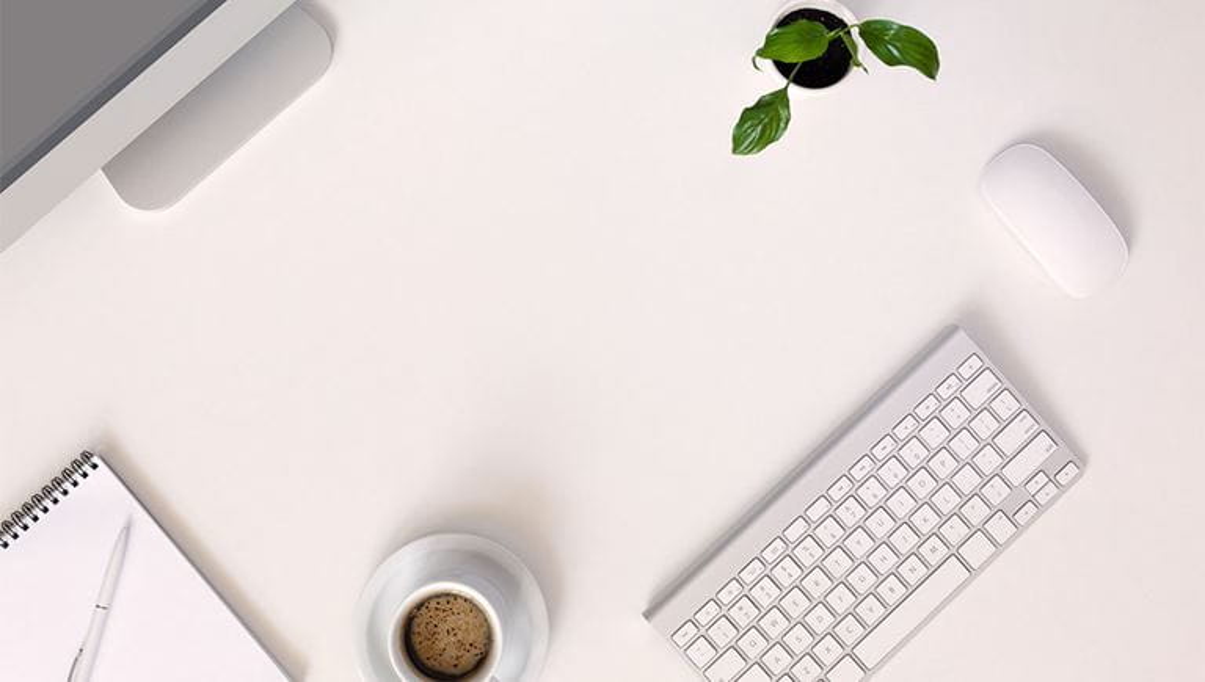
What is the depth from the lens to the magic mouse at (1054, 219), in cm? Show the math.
Edges: (998, 151), (1111, 284)
Physical size parallel to the image plane: about 12.9 cm
Size in the image = sqrt((1111 - 998)^2 + (284 - 151)^2) = 175 px
Focal length: about 1100 px
Distance = focal length * physical size / size in the image = 1100 * 12.9 / 175 = 81.1 cm
